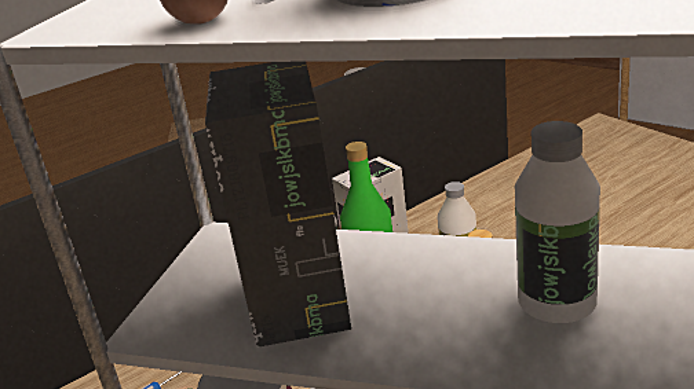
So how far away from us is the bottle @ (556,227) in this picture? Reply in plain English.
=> The bottle @ (556,227) has a depth from the camera of 1.5 feet.
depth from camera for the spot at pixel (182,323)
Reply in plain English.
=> The camera sees the spot at pixel (182,323) at a depth of 1.8 feet.
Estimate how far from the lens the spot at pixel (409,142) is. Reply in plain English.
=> The spot at pixel (409,142) lies at roughly 6.1 feet from the camera.
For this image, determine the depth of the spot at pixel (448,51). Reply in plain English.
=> Along the camera's viewing axis, the spot at pixel (448,51) is 1.1 feet out.
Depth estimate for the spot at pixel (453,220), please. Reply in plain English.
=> Measured from the camera, the spot at pixel (453,220) is 3.9 feet away.
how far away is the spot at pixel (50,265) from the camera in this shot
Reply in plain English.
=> The camera is separated from the spot at pixel (50,265) by 4.7 feet.
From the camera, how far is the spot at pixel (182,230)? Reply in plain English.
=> Looking through the camera, the spot at pixel (182,230) is about 5.1 feet away.
